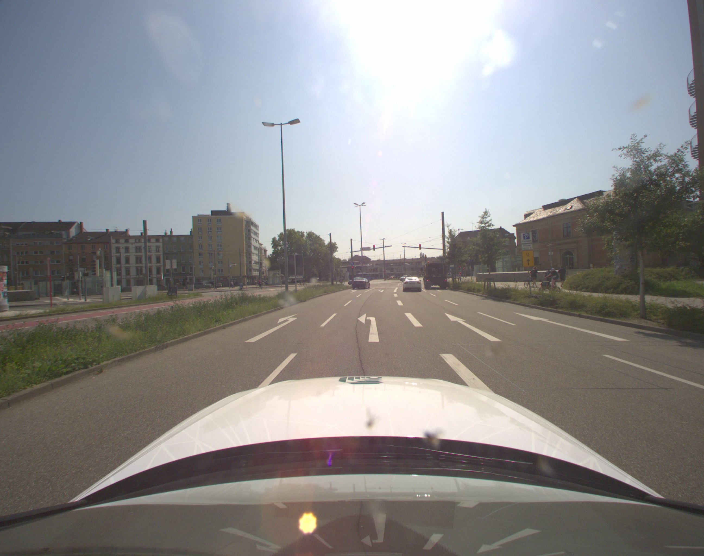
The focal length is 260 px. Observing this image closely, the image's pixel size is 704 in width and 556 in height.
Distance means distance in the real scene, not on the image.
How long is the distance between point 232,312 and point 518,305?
44.6 feet

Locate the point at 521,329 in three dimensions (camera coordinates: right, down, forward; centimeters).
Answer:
(463, 148, 741)

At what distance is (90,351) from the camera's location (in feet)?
15.1

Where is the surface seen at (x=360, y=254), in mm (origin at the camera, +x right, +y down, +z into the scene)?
(543, -3325, 39929)

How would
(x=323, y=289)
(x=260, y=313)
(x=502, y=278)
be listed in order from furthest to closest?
(x=502, y=278) > (x=323, y=289) > (x=260, y=313)

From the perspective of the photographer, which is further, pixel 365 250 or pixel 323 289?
pixel 365 250

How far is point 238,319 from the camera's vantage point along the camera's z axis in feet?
30.4

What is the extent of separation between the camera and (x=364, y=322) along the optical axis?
356 inches

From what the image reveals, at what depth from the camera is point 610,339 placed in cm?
618

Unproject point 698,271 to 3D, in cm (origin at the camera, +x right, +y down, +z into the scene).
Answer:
(3070, -41, 2369)

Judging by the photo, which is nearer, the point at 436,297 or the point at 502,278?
the point at 436,297

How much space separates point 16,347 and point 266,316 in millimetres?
6562

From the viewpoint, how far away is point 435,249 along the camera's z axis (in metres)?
39.4

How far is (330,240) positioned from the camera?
34.0m

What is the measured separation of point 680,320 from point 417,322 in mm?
6456

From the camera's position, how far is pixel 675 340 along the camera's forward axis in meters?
5.96

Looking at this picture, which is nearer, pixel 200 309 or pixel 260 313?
pixel 200 309

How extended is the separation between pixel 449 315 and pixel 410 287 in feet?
51.6

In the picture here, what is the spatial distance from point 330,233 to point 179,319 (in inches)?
1086

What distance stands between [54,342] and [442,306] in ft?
41.8

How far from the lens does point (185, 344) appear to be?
6233mm

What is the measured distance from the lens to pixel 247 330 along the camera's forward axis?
7.93 m

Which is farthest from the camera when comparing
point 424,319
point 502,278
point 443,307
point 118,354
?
point 502,278
